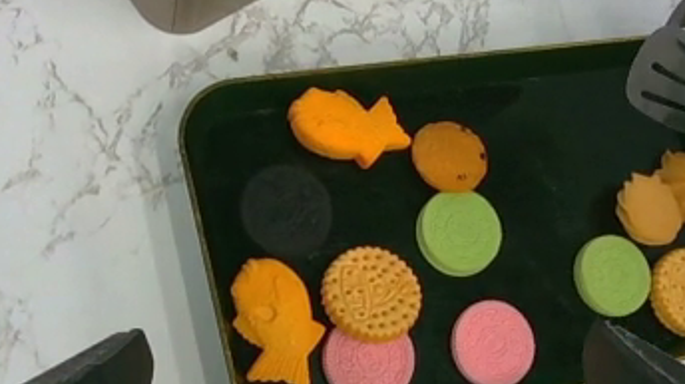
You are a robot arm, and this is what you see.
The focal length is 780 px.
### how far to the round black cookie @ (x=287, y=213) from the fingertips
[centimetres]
22.5

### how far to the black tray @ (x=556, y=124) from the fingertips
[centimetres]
32.2

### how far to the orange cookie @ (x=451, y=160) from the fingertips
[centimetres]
26.4

